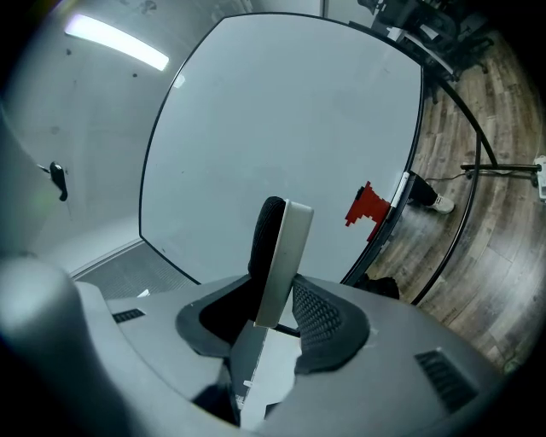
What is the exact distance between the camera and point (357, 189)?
25.9cm

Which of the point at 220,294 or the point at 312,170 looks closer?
the point at 220,294

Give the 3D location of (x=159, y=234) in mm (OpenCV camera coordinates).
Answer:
(-455, 82, 426)

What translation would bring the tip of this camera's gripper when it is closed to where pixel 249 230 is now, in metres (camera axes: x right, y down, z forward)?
(-0.051, -0.012, 0.224)

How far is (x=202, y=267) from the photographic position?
39.4 centimetres

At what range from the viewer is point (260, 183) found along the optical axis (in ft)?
1.003

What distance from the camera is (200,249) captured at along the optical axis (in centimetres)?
38.1

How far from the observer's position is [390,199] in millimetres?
242

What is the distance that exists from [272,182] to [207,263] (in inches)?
12.97

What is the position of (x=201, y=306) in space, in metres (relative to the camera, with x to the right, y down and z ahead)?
(-0.035, 0.046, 0.052)

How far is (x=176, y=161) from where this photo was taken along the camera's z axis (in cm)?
35.3

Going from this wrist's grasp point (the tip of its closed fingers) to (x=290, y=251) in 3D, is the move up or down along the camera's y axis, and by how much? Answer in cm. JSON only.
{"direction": "up", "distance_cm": 2.5}

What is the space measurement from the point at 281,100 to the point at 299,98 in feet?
0.146

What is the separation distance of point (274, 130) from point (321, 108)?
0.126m

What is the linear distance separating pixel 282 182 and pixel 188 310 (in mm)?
283

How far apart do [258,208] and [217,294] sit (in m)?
0.259

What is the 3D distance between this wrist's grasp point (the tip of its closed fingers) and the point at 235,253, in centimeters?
27.1

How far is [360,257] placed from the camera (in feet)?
0.927

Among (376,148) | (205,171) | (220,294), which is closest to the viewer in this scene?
(220,294)

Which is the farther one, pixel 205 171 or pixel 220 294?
pixel 205 171

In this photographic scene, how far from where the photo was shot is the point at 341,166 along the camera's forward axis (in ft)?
0.849

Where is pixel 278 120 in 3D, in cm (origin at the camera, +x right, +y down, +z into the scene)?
(1.7, -22.6, 27.1)

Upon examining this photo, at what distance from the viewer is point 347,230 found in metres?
0.278

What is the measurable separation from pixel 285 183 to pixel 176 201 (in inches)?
14.32

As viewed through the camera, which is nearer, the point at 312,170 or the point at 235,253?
the point at 312,170

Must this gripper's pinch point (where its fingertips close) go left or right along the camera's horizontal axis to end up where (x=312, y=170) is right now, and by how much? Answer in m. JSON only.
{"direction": "right", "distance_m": 0.099}

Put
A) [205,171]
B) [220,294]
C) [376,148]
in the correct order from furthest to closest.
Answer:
[205,171] → [376,148] → [220,294]
